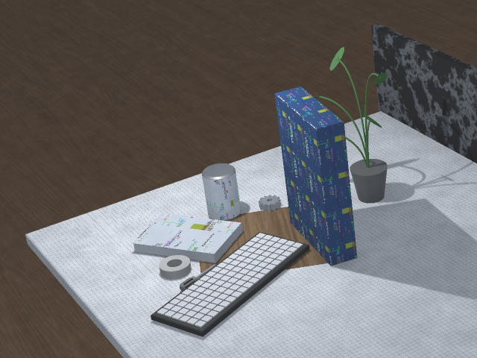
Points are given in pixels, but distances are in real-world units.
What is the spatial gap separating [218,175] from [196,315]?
0.42m

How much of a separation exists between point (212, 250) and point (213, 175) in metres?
0.19

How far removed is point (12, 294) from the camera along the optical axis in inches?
151.56

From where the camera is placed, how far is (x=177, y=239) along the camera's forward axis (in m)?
2.72

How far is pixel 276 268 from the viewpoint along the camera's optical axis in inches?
101.52

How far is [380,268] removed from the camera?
2.56 m

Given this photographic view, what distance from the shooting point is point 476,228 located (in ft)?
8.70

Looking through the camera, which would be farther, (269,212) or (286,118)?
(269,212)

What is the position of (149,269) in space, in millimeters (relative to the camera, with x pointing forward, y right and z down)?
(2670, -186, 189)

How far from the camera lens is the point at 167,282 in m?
2.62

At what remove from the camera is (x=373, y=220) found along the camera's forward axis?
107.74 inches

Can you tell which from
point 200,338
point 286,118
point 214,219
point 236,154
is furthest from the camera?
point 236,154

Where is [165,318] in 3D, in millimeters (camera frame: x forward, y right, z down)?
(2467, -142, 268)

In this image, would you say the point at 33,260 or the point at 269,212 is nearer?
the point at 269,212

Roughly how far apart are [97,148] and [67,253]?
1.97 meters

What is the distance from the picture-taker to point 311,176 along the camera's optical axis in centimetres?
254.9

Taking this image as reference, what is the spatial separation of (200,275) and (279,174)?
1.536ft
